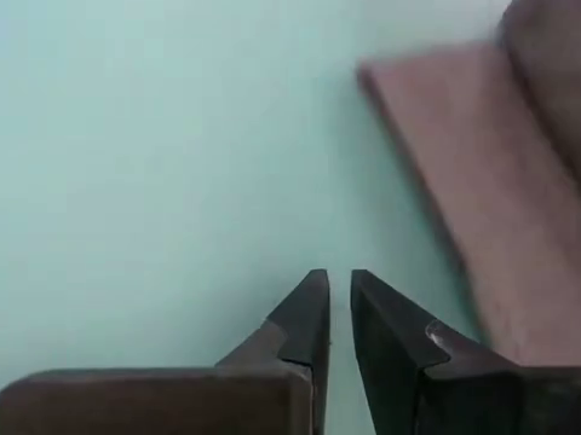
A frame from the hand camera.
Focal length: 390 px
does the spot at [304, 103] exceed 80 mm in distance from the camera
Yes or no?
yes

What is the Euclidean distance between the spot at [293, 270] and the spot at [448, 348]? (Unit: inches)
I get 2.6 in.

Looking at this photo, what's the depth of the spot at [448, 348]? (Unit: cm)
6.2 cm or so.

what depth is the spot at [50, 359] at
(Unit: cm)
About 10.2 cm from the camera.

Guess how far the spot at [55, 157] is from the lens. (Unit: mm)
The spot at [55, 157] sits about 119 mm away.

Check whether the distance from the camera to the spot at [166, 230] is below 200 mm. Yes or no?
yes

